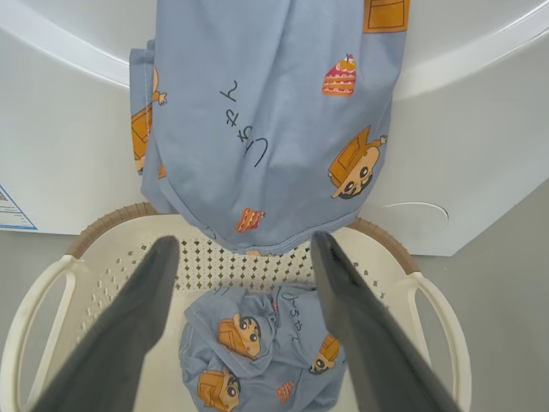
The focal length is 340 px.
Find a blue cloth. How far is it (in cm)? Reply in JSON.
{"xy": [265, 79], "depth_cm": 18.0}
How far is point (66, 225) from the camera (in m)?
0.365
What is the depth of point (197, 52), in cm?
18.2
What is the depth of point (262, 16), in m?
0.172
